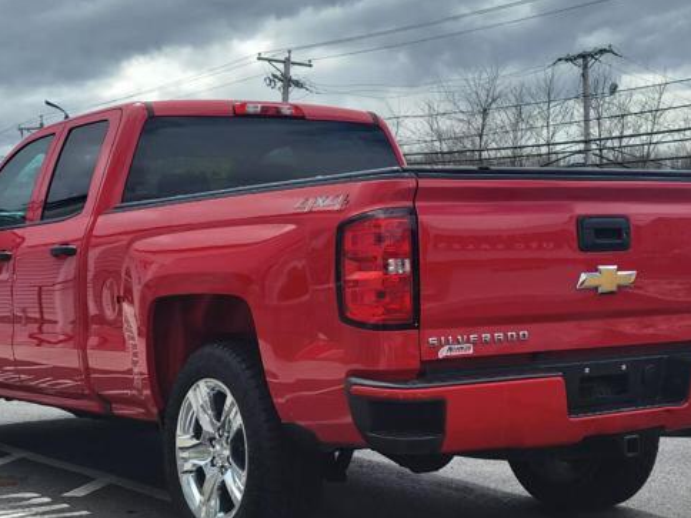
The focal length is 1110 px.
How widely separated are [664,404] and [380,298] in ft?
4.17

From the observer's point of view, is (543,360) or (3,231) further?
(3,231)

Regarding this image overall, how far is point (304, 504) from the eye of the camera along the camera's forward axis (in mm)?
4231

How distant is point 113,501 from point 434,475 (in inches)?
71.5

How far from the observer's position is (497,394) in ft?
12.2

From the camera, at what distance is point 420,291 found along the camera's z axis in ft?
12.1

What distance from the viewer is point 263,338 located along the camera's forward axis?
162 inches

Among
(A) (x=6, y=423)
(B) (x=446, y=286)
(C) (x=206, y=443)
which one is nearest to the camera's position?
(B) (x=446, y=286)

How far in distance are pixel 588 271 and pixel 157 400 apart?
201cm

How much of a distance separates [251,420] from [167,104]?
2.18m

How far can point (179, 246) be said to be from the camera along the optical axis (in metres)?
4.57

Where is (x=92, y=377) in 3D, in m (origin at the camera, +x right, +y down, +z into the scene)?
(-1.21, 0.57, 5.32)

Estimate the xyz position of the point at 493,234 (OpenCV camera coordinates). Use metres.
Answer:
(0.51, -0.08, 3.85)

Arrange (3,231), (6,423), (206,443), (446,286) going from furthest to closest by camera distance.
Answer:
(6,423) > (3,231) > (206,443) > (446,286)

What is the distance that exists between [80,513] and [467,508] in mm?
1886

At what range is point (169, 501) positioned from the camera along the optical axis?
223 inches

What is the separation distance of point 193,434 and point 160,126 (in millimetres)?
1798

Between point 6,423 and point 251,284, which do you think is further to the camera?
point 6,423

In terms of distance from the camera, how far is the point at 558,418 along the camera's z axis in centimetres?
387

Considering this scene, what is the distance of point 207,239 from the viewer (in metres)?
4.43

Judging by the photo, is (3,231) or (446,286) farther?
(3,231)

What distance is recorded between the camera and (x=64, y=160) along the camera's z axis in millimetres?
6000

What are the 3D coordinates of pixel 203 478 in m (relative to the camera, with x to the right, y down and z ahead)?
(-0.58, 0.90, 4.58)
